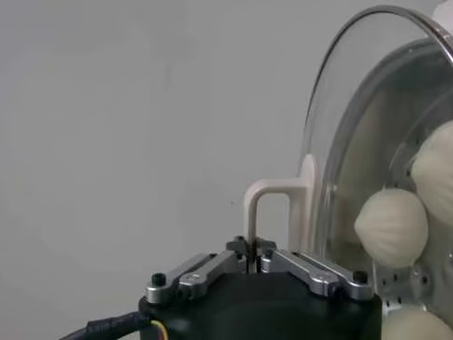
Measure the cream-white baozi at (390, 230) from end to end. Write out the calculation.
Physical size ≈ 7.4 cm
Edges: (376, 261), (410, 192)
Size in pixels = √((410 − 376)² + (261 − 192)²) = 77 px
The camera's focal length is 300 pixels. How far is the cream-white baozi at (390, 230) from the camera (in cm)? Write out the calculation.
Distance from the camera = focal length × physical size ÷ size in pixels = 300 × 7.4 ÷ 77 = 28.8 cm
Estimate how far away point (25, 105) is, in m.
0.546
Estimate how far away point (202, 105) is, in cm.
53.2
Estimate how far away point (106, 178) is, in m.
0.563
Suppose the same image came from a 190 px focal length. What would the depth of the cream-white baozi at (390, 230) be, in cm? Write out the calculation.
Distance from the camera = focal length × physical size ÷ size in pixels = 190 × 7.4 ÷ 77 = 18.3 cm
